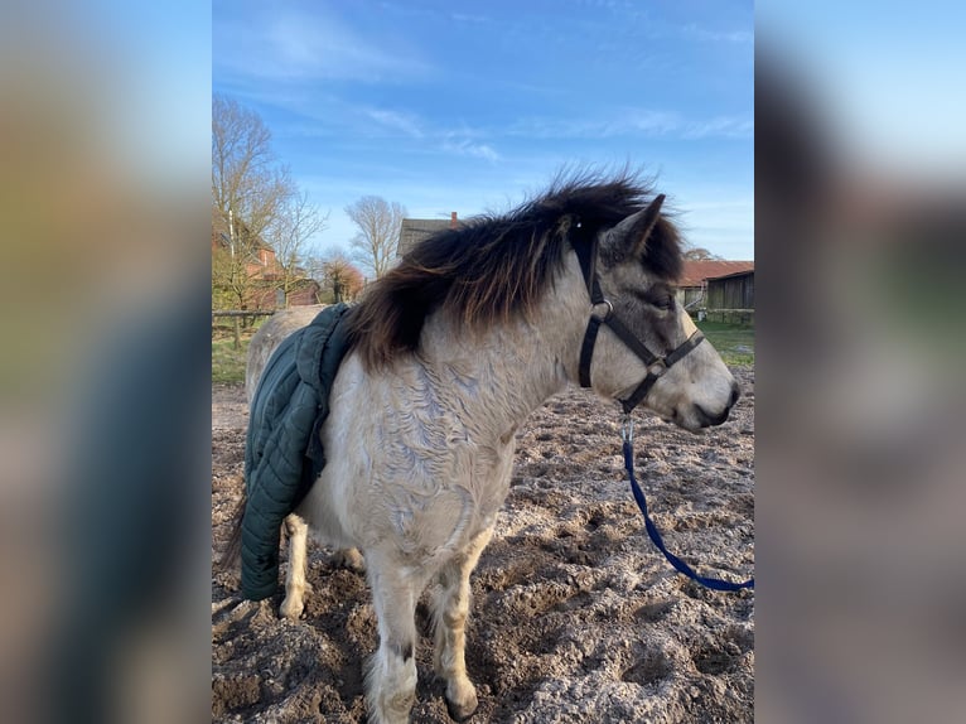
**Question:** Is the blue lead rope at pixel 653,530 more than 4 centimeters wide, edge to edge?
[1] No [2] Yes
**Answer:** 1

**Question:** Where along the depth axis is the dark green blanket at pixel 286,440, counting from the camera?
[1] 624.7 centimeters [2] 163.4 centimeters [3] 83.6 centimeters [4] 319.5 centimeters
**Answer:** 2

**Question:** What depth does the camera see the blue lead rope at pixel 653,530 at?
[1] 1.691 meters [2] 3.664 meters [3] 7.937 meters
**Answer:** 1

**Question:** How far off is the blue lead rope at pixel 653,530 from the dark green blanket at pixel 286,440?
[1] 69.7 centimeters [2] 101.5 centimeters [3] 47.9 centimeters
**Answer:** 2

